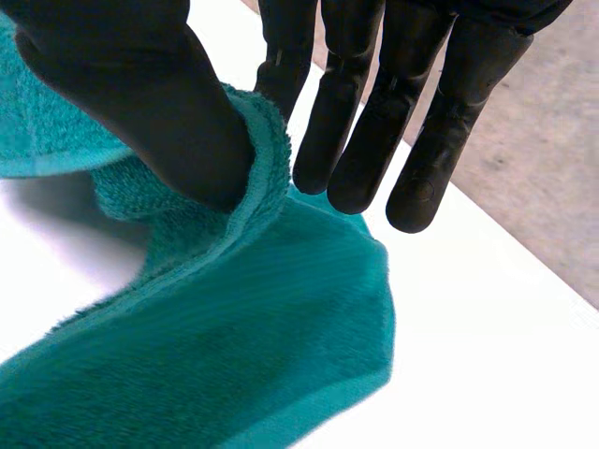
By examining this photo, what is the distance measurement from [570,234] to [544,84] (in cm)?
23.4

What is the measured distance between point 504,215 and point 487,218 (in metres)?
0.040

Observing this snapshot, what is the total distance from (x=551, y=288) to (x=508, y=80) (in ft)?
1.060

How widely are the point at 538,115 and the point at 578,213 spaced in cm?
16.3

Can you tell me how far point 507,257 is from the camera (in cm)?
54.7

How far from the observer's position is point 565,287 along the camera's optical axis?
0.563m

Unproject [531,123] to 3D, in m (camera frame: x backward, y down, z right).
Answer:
(-0.565, -0.153, 0.364)

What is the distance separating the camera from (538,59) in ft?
1.774

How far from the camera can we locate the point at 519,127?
1.889 ft

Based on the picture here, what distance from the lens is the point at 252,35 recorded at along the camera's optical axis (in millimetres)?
659

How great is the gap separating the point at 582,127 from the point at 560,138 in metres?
0.029

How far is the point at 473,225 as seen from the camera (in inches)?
22.24

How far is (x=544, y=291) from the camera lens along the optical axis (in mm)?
527

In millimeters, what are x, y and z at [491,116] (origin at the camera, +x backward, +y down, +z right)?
(-593, -170, 317)

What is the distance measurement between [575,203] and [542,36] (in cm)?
25.3

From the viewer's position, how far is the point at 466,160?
632mm

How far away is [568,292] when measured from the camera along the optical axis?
55.8 centimetres

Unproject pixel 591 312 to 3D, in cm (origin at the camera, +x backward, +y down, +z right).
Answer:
(-54.6, 13.7, 44.2)
